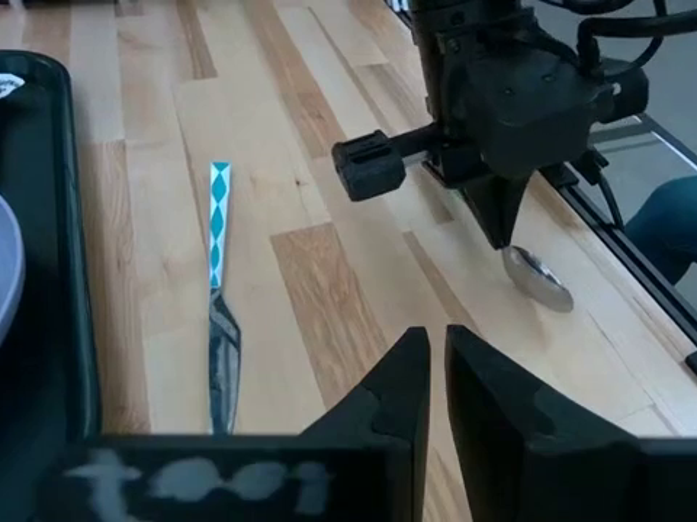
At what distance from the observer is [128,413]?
0.258 m

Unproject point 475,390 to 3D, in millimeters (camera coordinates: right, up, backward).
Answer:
(21, -22, -76)

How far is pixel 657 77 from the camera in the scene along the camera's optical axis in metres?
2.357

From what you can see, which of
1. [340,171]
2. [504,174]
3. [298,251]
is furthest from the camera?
[298,251]

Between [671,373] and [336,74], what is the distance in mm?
403

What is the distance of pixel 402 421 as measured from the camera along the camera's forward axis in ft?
0.204

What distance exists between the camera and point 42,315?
0.966 feet

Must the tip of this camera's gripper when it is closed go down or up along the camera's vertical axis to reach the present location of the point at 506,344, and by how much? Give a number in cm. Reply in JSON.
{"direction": "down", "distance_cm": 3.1}

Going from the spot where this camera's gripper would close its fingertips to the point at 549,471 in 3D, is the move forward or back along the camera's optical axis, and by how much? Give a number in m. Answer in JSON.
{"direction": "back", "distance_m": 0.057}

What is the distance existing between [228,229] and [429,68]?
0.178 meters

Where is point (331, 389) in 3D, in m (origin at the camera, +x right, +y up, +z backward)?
(-0.009, -0.072, -0.265)

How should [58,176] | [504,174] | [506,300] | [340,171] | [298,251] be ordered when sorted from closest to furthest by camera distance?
[504,174] < [340,171] < [506,300] < [298,251] < [58,176]

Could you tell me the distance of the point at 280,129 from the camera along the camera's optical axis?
1.394ft

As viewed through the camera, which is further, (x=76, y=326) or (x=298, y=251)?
(x=298, y=251)

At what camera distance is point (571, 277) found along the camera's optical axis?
1.040 feet

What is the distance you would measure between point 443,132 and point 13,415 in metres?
0.271

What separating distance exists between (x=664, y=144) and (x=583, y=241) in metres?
2.112

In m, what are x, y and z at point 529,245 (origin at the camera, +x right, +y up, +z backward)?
(0.134, 0.011, -0.336)

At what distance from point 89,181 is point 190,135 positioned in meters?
0.088

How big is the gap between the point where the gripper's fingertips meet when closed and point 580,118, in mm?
149

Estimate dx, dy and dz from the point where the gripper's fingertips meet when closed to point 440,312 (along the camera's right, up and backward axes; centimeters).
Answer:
(3.8, -1.3, -19.1)

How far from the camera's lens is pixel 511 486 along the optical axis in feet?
0.203

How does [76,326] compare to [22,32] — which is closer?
[76,326]

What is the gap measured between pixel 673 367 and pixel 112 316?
345mm

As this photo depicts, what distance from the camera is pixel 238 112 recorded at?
1.451 feet

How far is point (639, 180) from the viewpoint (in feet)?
5.907

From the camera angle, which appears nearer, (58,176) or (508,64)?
(508,64)
